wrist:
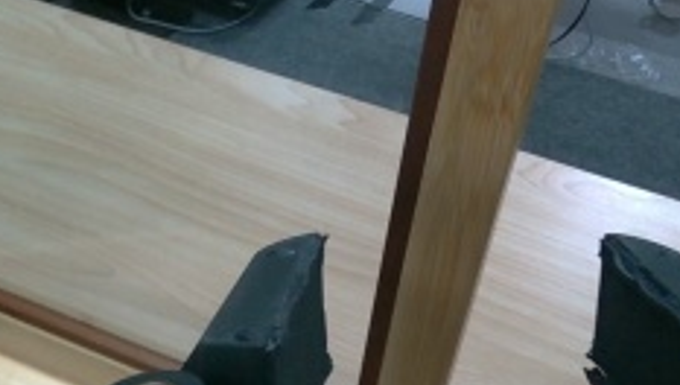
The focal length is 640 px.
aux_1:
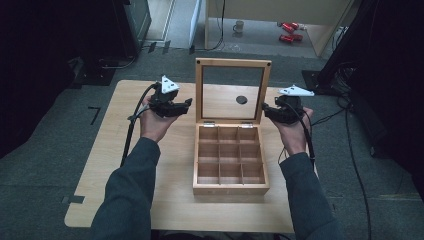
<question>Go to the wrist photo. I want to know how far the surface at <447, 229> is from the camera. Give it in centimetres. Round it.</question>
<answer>about 14 centimetres</answer>
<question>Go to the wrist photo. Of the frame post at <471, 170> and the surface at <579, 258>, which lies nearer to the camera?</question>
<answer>the frame post at <471, 170></answer>
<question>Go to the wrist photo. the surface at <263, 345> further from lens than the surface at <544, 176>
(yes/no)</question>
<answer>no</answer>
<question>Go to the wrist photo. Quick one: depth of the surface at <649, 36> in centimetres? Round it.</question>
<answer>about 166 centimetres</answer>
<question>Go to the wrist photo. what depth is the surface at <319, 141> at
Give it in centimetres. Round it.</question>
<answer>about 41 centimetres</answer>
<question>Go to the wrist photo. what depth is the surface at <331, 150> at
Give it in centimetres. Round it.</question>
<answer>about 41 centimetres</answer>
